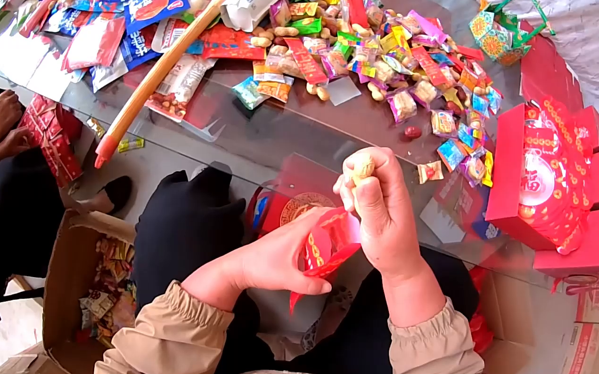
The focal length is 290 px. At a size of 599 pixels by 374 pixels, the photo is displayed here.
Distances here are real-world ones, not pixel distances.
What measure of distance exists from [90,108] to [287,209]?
83.3 cm

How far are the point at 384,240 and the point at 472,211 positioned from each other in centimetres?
102.7

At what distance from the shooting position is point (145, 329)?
11.13 inches

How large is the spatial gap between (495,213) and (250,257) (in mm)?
452

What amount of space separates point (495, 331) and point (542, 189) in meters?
0.607

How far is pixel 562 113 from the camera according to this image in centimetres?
43.3

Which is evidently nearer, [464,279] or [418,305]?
[418,305]

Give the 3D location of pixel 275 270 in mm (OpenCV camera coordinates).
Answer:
(-27, 92, 309)

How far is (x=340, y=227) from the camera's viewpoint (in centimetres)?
35.0

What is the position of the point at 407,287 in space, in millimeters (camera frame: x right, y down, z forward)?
(110, 103, 271)

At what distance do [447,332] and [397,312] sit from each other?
67mm

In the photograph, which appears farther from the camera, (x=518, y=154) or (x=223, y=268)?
(x=518, y=154)

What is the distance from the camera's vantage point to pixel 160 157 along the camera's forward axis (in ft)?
2.870

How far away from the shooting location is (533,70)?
2.001 ft

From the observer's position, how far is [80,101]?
0.820 metres

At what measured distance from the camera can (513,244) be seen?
24.64 inches

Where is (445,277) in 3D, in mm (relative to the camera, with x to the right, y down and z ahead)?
(254, 161, 446)

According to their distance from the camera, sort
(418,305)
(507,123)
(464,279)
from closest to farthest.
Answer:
(418,305)
(464,279)
(507,123)

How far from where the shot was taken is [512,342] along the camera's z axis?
67.2 centimetres

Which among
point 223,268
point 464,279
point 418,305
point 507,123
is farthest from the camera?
point 507,123

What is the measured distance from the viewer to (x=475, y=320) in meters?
0.777

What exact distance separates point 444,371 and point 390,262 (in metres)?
0.169
